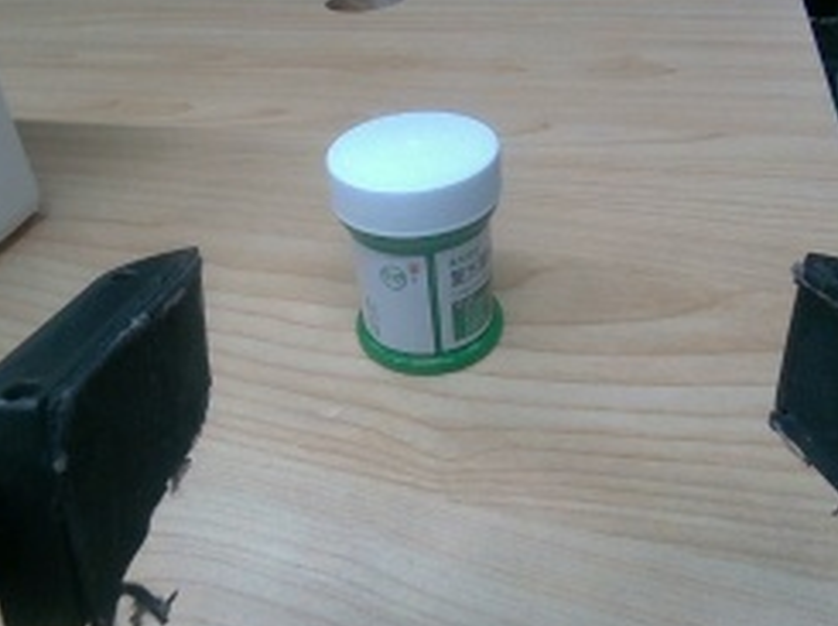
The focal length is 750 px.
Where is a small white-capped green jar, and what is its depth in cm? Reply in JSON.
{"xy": [412, 165], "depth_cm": 16.5}
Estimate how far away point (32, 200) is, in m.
0.264
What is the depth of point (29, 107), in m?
0.365
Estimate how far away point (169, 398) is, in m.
0.085
